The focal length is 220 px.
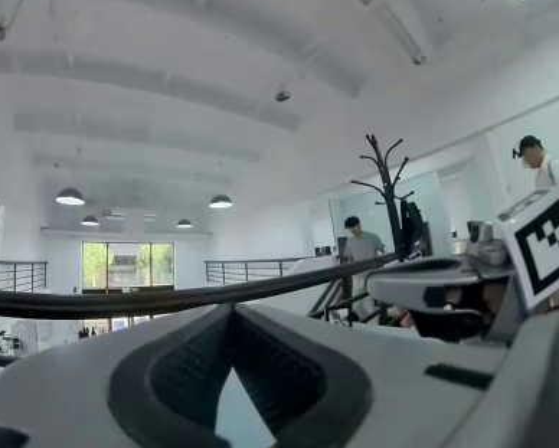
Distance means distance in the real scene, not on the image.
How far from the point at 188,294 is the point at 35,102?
14.157 feet

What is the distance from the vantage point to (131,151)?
3.786 metres

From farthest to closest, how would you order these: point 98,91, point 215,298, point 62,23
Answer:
point 98,91, point 62,23, point 215,298

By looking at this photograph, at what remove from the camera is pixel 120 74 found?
213.3 centimetres

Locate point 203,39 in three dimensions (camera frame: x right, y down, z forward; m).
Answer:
(-0.849, -2.341, 2.044)

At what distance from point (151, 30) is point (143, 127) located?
2099 millimetres

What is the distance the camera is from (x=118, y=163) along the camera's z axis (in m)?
4.027

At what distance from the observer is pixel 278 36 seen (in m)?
2.176

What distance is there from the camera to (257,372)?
0.093 meters

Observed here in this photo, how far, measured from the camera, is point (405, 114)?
2.927m

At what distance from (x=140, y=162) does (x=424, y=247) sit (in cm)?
556.1

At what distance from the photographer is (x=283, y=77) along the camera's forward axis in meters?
2.969

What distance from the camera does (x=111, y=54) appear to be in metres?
1.768

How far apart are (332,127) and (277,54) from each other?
1.874 metres

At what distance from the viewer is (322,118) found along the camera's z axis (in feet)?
13.032

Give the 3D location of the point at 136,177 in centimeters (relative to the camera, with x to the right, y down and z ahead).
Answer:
(-375.6, -117.4, 481.3)

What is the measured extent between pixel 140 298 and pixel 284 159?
4486 mm

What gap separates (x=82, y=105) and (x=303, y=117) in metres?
4.180

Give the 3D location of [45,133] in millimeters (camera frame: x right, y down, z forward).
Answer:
(-4326, -1630, 2350)

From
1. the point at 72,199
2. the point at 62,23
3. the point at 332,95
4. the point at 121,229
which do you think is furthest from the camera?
the point at 121,229

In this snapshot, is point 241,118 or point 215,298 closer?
point 215,298

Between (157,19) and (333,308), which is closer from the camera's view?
(333,308)

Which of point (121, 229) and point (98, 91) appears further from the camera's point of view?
point (121, 229)
